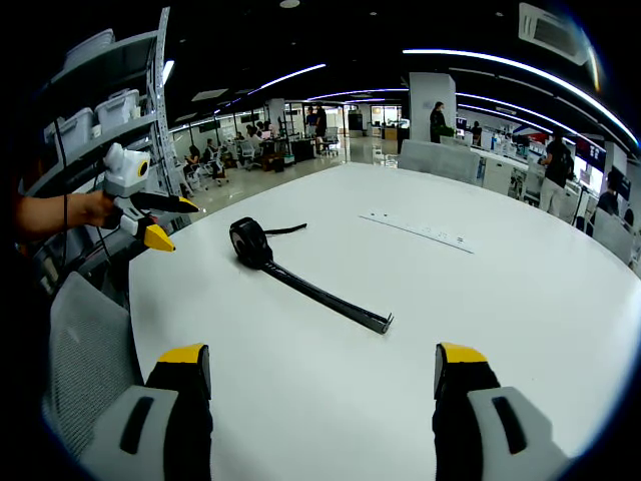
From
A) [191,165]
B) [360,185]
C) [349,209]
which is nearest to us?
[349,209]

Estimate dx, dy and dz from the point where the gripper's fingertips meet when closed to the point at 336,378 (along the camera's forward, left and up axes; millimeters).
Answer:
(80, -10, -84)

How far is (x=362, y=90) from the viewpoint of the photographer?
4.808m

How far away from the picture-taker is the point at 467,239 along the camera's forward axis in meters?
0.405

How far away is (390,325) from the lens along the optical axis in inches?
10.09

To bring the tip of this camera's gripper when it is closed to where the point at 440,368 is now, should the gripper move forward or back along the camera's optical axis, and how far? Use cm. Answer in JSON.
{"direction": "back", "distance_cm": 4.5}

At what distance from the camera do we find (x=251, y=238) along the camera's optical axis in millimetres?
361

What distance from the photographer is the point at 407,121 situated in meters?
4.574

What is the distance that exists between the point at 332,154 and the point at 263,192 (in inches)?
190.24

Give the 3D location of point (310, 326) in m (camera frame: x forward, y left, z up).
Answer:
(0.271, 0.017, -0.105)

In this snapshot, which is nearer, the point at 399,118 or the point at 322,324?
the point at 322,324

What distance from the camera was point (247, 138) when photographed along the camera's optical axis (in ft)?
14.948

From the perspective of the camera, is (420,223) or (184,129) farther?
(184,129)

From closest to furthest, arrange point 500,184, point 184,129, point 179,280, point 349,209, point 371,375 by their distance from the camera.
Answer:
point 371,375 < point 179,280 < point 349,209 < point 500,184 < point 184,129

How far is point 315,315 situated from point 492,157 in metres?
3.063

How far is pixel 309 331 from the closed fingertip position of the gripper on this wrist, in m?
0.148

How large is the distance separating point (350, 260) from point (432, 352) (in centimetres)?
22.0

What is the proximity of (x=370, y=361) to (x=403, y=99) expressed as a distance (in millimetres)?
6368

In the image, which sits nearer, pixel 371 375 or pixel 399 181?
pixel 371 375

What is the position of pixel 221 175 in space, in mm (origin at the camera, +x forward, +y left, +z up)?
(4048, 2220, 1573)

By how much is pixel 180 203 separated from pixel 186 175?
469.2cm

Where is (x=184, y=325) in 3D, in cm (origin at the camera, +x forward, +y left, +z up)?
(27.2, 22.4, -12.4)

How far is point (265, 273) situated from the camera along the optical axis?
374mm

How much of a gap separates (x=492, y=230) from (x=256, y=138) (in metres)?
5.289

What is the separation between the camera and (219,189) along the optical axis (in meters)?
3.748

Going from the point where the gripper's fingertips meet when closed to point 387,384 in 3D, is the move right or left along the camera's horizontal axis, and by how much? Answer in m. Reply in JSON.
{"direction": "right", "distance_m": 0.065}

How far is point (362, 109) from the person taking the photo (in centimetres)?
518.5
